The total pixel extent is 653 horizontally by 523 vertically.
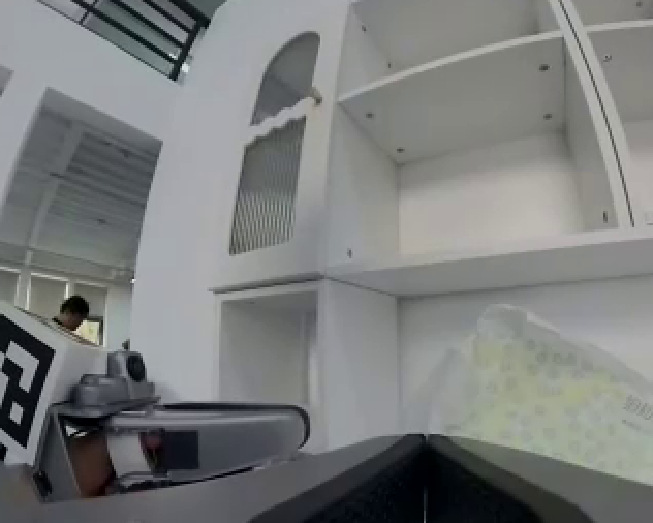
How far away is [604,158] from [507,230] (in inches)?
11.11

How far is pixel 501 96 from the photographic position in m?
0.443

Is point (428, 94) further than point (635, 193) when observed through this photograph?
Yes

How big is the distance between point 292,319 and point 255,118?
18.14 inches

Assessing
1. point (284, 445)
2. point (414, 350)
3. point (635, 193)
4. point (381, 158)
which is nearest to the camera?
point (284, 445)

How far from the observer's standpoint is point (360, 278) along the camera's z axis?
1.521ft

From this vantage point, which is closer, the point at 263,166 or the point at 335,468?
the point at 335,468

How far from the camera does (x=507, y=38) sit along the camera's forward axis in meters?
0.585

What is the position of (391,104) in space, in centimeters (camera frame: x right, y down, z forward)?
(10.3, -28.3, 52.1)

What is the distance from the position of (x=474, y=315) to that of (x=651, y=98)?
537mm

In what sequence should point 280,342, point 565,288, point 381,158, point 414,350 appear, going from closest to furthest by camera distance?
point 565,288, point 414,350, point 381,158, point 280,342

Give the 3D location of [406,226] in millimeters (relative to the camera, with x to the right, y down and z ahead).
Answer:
(170, -78, 666)

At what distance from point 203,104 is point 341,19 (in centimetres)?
127.1

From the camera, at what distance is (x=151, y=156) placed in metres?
2.110

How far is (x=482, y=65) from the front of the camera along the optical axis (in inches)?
15.55

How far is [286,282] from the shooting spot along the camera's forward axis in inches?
19.95

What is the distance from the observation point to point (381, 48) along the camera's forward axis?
27.98 inches

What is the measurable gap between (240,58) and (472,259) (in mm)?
1661

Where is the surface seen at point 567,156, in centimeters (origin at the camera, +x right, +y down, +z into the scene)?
(44.8, -21.6, 46.4)

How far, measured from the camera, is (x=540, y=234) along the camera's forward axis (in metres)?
0.478

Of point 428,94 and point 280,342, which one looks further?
point 280,342

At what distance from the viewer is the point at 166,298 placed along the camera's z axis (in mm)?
1364

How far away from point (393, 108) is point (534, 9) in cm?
44.0
